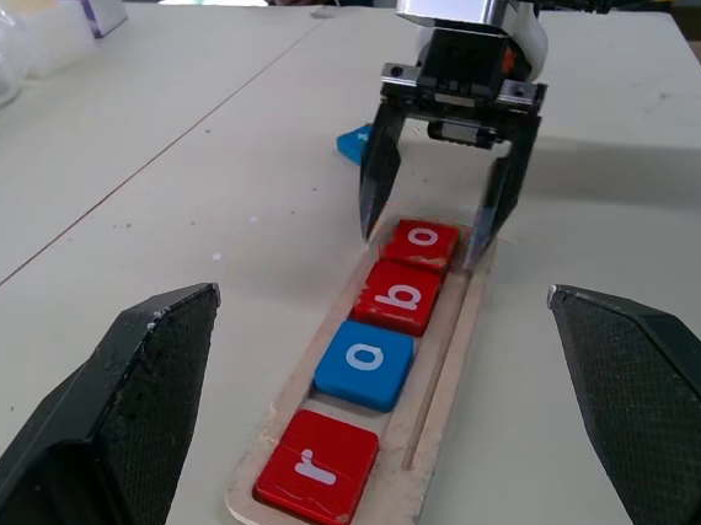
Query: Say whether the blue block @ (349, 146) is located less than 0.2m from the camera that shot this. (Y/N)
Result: N
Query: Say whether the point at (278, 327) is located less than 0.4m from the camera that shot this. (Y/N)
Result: Y
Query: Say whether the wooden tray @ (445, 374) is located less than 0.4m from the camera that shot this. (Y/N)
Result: Y
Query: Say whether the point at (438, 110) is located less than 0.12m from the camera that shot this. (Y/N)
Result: N
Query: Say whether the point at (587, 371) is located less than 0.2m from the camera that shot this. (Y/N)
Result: Y
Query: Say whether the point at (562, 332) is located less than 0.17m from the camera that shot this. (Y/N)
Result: Y
